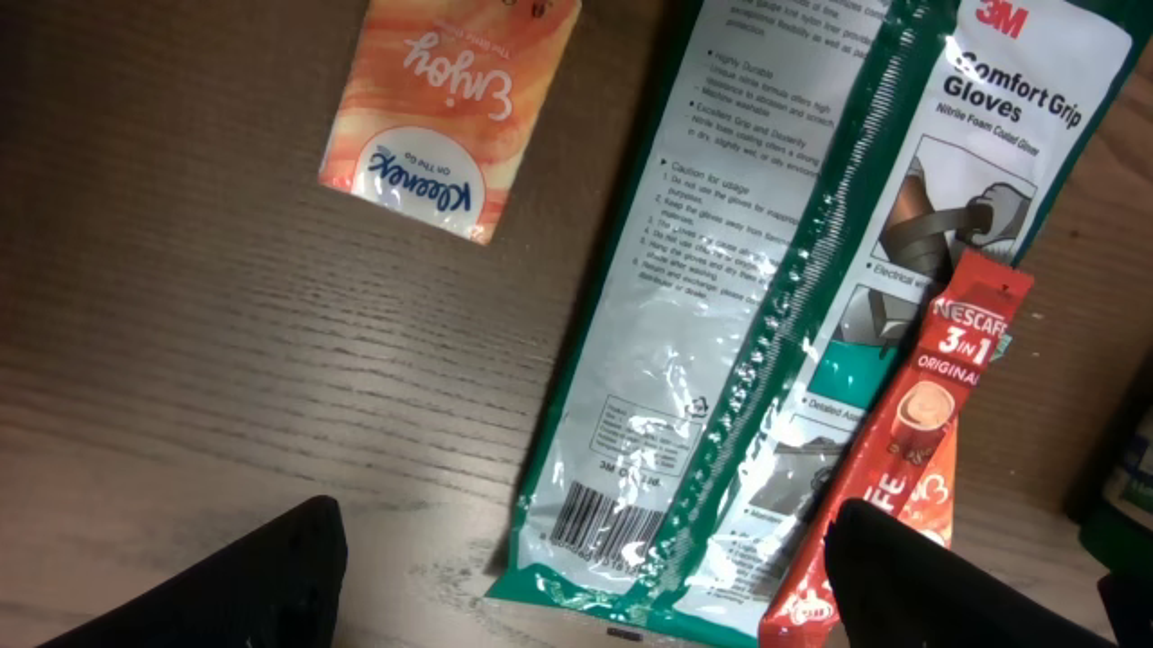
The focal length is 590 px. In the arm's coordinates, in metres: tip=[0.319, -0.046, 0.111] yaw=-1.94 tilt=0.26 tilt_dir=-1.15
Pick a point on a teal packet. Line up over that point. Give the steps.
Teal packet: at (766, 276)
Spot straight below the gripper: (515, 327)
Gap right in the image ≈ 0.078 m
Gap up in the image ≈ 0.024 m
Image right, in the arm's axes = (cos(yaw), sin(yaw)) = (cos(-1.94), sin(-1.94)) = (-0.361, -0.933)
Image up, in the arm's axes = (-sin(yaw), cos(yaw)) = (0.933, -0.361)
Move = gap right × image right + gap up × image up = 0.078 × (-0.361, -0.933) + 0.024 × (0.933, -0.361) = (-0.006, -0.081) m
Goal = tip + move = (0.319, -0.046) + (-0.006, -0.081) = (0.313, -0.127) m
Distance to move = √((-0.006)² + (-0.081)²) = 0.081 m
Lined up already (within 0.02 m)? 0.081 ≥ 0.02, so no
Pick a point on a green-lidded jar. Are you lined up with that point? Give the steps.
Green-lidded jar: at (1119, 522)
Spot straight below the gripper: (515, 327)
Gap right in the image ≈ 0.262 m
Gap up in the image ≈ -0.094 m
Image right, in the arm's axes = (cos(yaw), sin(yaw)) = (cos(-1.94), sin(-1.94)) = (-0.361, -0.933)
Image up, in the arm's axes = (-sin(yaw), cos(yaw)) = (0.933, -0.361)
Move = gap right × image right + gap up × image up = 0.262 × (-0.361, -0.933) + (-0.094) × (0.933, -0.361) = (-0.182, -0.211) m
Goal = tip + move = (0.319, -0.046) + (-0.182, -0.211) = (0.137, -0.257) m
Distance to move = √((-0.182)² + (-0.211)²) = 0.279 m
Lined up (within 0.02 m)? 0.279 ≥ 0.02, so no
